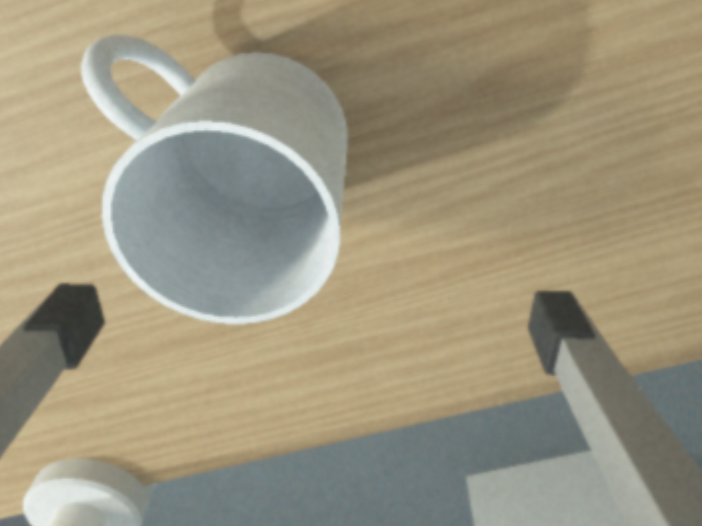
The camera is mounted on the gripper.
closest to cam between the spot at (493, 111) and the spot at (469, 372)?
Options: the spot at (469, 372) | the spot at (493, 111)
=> the spot at (493, 111)
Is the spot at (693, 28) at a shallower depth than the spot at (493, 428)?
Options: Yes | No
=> Yes
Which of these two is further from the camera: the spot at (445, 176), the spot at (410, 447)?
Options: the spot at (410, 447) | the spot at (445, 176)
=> the spot at (410, 447)
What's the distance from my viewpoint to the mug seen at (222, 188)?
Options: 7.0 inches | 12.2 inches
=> 12.2 inches
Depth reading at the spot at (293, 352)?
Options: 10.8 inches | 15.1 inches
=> 15.1 inches
